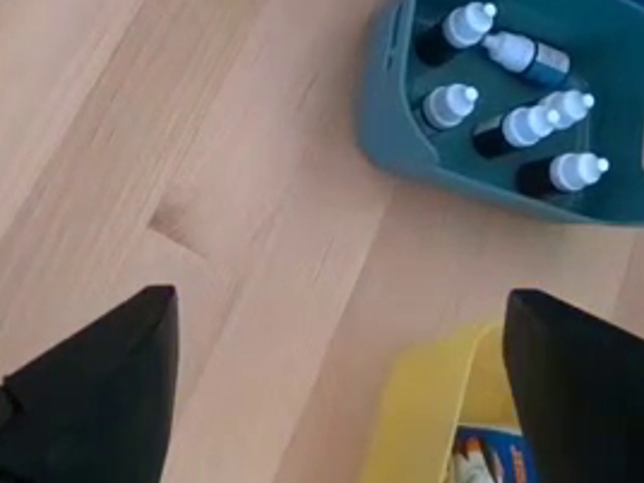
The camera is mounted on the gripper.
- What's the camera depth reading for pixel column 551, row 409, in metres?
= 0.095
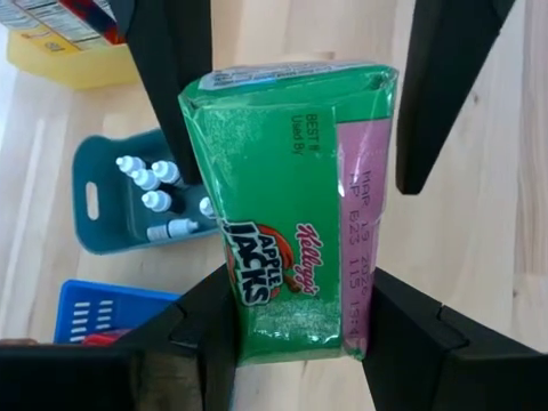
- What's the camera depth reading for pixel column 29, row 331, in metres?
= 0.366
